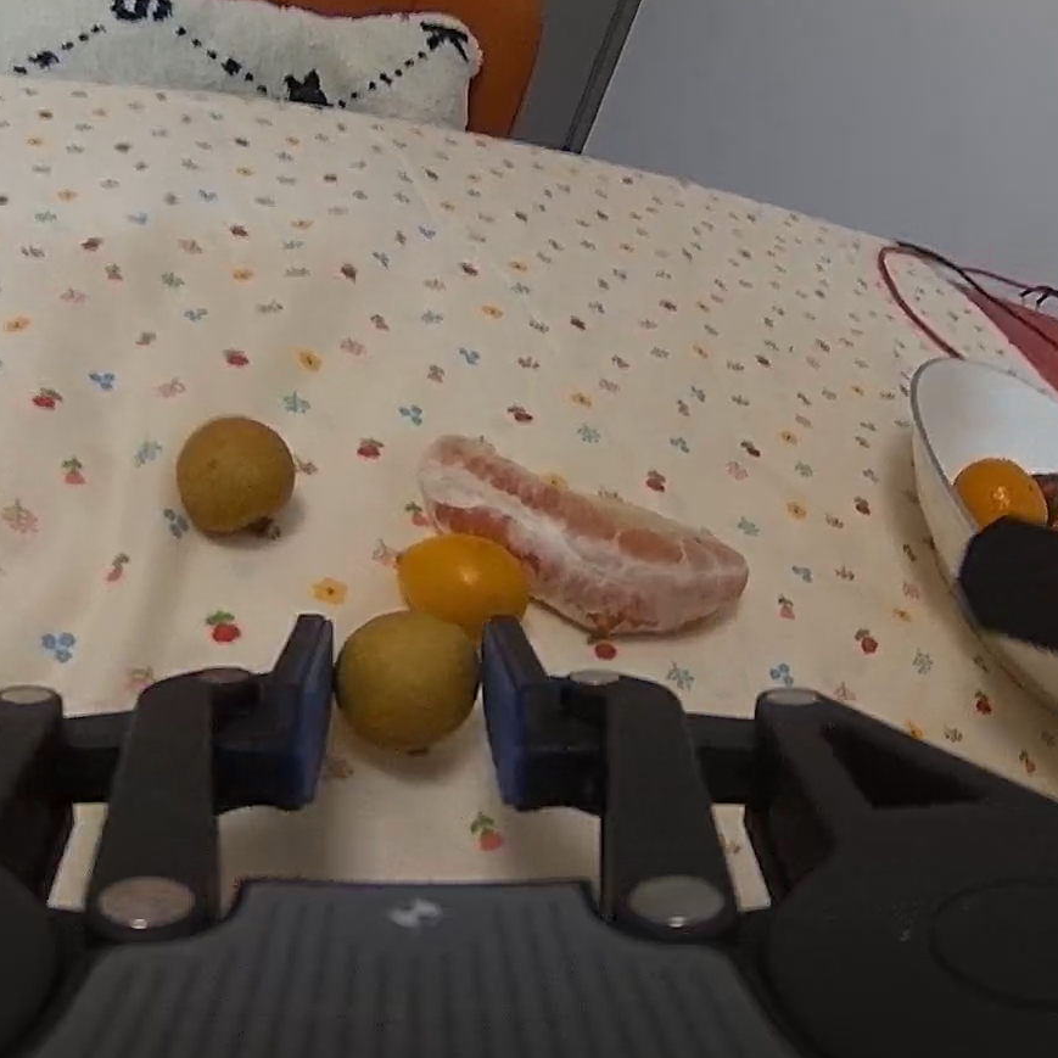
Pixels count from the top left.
Q1. In a list sorted by decreasing x-coordinate, would an object exactly at the image centre come before or after the white bowl at pixel (x=968, y=414)?
A1. after

Q2. Suppose someone exchanges the positions of the round yellow-brown fruit at pixel (x=460, y=578) and the yellow-green round fruit at pixel (x=238, y=469); where would the round yellow-brown fruit at pixel (x=460, y=578) sit relative to the yellow-green round fruit at pixel (x=238, y=469) in the photo, left or right?
A2. left

Q3. To centre the white bowl at pixel (x=968, y=414) in the next shot, should the wrist yaw right or left?
A3. right

Q4. If the camera were pointing due south, would the yellow-green round fruit at pixel (x=238, y=469) be east or west of the round yellow-brown fruit at pixel (x=460, y=578)?
A4. east

